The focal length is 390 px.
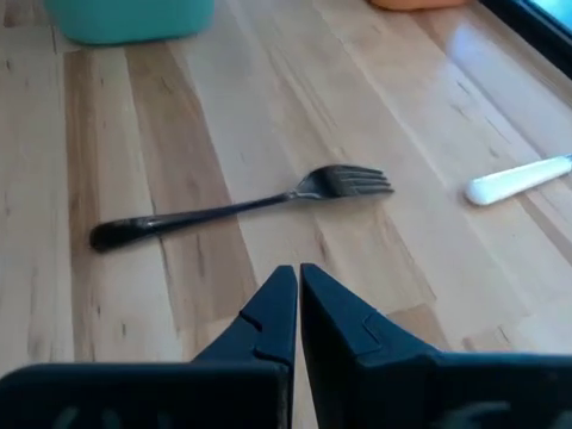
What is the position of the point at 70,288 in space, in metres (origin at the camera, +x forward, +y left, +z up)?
(0.177, 0.103, -0.036)

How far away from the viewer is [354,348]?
0.204 feet

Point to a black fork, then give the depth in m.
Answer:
[242, 207], 0.218 m

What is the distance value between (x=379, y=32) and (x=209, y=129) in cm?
20.0

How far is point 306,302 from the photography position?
8.6 centimetres

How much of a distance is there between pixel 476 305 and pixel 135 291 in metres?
0.17

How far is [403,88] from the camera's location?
30.9 cm

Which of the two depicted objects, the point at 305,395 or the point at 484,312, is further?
the point at 484,312

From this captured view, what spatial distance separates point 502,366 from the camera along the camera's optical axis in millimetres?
36

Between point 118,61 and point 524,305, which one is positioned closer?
point 524,305

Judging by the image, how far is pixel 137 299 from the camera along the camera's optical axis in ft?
0.59

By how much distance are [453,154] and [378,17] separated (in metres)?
0.18

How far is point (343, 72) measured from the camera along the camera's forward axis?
1.019ft

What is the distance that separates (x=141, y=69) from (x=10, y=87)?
88 millimetres

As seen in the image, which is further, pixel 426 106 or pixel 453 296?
pixel 426 106

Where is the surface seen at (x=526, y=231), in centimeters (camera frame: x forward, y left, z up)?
(24.2, -14.4, -1.0)

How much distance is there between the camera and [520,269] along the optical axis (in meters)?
0.23

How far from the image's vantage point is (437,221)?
23.7cm
